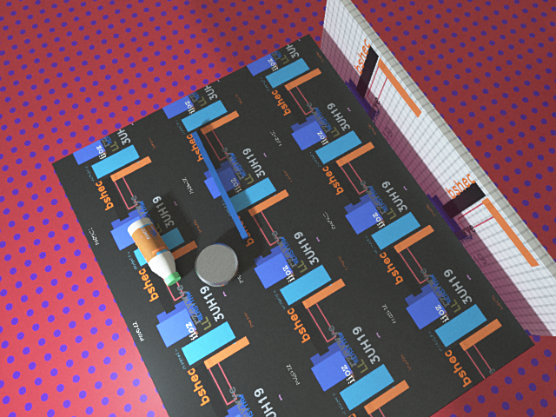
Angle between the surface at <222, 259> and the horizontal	0°
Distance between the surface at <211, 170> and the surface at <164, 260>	21.5 centimeters
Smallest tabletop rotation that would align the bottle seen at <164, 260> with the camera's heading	34°
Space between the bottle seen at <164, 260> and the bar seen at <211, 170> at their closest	14.1 centimeters
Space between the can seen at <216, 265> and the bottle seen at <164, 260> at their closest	3.3 centimeters
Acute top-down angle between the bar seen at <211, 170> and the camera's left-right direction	63°
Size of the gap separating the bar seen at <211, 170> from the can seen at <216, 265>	3.1 centimeters
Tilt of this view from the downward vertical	16°
